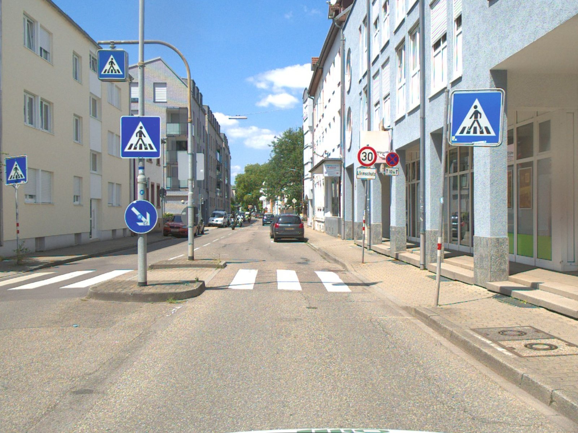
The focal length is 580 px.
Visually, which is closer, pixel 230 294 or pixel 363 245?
pixel 230 294

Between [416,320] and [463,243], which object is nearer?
[416,320]

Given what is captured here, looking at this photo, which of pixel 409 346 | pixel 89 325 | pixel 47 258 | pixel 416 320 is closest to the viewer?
pixel 409 346

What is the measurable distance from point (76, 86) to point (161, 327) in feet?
73.8

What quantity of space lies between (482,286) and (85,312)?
7150mm

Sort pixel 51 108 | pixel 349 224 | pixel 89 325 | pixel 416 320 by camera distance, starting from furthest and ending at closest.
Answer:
pixel 349 224 > pixel 51 108 > pixel 416 320 > pixel 89 325

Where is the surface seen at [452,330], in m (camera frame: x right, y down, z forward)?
(2.08, 1.38, 7.32)

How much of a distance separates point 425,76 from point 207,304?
344 inches

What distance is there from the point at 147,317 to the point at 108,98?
87.5 feet

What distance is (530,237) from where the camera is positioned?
12.6 metres

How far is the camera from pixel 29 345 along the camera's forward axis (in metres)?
6.99

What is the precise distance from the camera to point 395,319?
8578mm

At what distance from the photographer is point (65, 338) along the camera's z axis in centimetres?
733

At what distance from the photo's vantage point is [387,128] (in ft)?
62.6

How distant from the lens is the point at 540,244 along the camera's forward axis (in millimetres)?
12164

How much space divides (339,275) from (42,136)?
48.3 ft

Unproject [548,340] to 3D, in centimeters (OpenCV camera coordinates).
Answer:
(290, 133, 641)

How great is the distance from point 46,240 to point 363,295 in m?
16.9

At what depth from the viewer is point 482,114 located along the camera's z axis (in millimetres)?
8765

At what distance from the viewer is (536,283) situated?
969 cm

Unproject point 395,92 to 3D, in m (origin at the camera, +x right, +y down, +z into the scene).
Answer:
(3.46, -3.83, 18.73)

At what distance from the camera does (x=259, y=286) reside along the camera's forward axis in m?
12.5
